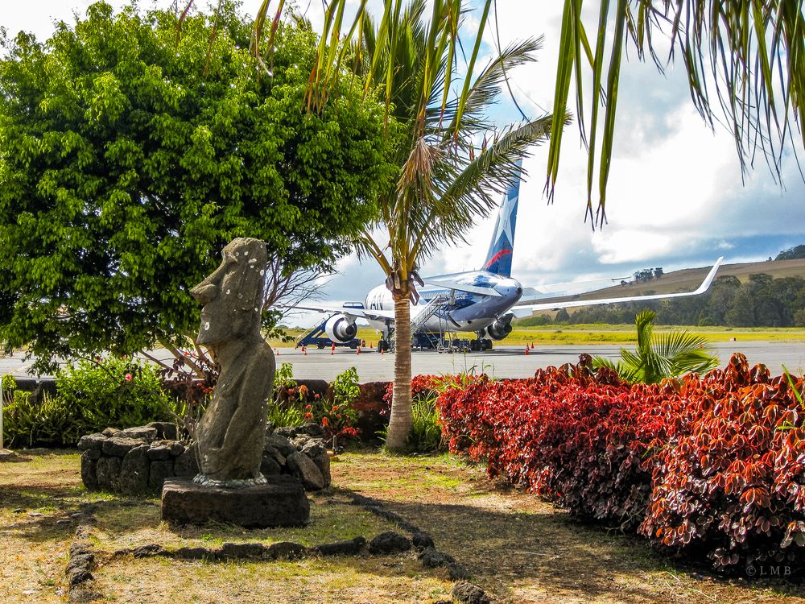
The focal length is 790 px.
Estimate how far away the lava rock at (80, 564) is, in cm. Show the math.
Edge pixels: (77, 546), (76, 586)
Physical span: about 26.0 cm
Span in pixels = sqrt((77 - 76)^2 + (586 - 546)^2) = 40 px
Depth = focal length * physical span / span in pixels = 790 * 26.0 / 40 = 513.5 cm
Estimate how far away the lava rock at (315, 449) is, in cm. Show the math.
Edge pixels: (301, 451), (327, 451)
Physical span: about 29.4 cm
Span in pixels = 327 - 301 = 26 px
Depth = focal length * physical span / span in pixels = 790 * 29.4 / 26 = 893.3 cm
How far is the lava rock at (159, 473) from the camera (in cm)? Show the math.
Edge pixels: (156, 460), (156, 491)
Physical span: about 32.4 cm
Span in pixels = 491 - 460 = 31 px
Depth = focal length * physical span / span in pixels = 790 * 32.4 / 31 = 825.7 cm
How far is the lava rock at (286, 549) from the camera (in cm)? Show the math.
Edge pixels: (266, 550), (306, 551)
Physical span: about 28.9 cm
Span in pixels = sqrt((306 - 266)^2 + (551 - 550)^2) = 40 px
Depth = focal length * physical span / span in pixels = 790 * 28.9 / 40 = 570.8 cm
